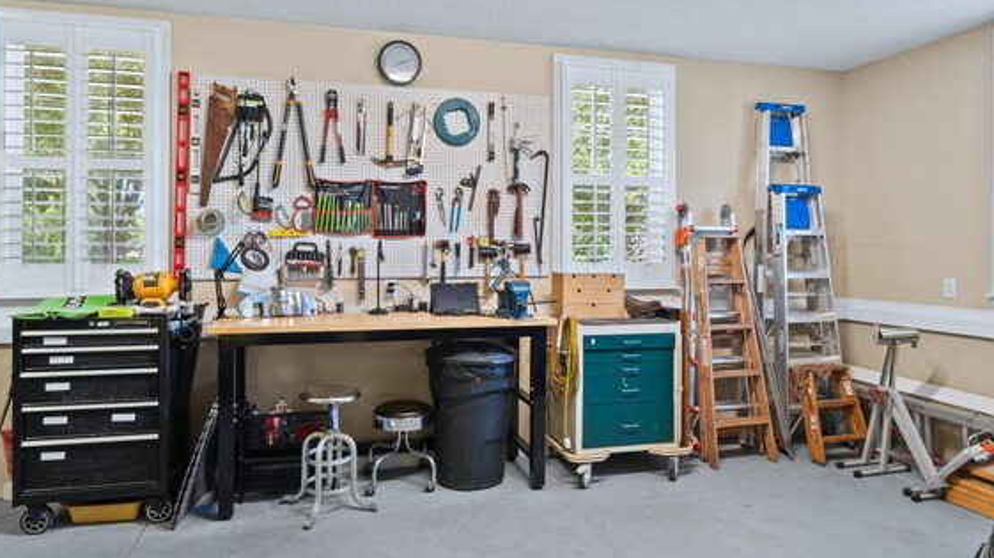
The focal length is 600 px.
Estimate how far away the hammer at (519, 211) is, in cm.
409.0
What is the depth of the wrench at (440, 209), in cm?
398.2
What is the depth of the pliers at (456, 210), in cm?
400.0
